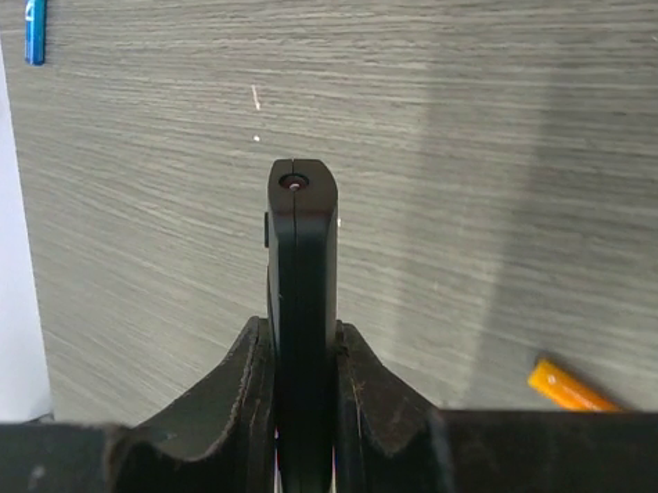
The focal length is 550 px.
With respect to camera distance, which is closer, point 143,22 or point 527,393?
point 527,393

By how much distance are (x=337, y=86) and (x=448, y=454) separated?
19.5 centimetres

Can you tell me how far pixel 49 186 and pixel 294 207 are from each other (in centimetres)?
34.3

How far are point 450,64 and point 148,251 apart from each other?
20.8cm

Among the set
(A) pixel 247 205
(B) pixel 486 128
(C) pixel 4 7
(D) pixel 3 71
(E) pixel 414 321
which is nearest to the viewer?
(B) pixel 486 128

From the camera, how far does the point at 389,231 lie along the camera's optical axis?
214 mm

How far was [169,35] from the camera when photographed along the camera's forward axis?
0.267 meters

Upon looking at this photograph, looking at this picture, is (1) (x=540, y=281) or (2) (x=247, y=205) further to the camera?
(2) (x=247, y=205)

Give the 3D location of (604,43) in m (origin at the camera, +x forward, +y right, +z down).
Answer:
(0.157, 0.078, -0.058)

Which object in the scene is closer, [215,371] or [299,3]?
[215,371]

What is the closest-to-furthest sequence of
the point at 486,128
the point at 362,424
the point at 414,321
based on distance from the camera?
the point at 362,424 < the point at 486,128 < the point at 414,321

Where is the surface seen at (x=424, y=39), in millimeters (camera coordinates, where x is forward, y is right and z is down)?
(189, 33, -71)

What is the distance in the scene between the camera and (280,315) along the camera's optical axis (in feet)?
0.315

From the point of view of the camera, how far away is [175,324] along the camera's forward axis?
319mm

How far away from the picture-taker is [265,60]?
0.234m

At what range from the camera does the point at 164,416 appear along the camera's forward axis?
0.264ft

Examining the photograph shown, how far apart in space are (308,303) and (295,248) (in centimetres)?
1.1

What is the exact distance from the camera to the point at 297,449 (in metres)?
0.108

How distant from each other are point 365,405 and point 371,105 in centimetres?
14.5

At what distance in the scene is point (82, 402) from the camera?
1.387 ft

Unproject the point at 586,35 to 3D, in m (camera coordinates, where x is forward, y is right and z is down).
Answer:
(0.159, 0.074, -0.061)

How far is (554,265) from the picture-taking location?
179 mm

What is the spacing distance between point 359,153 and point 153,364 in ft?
0.698
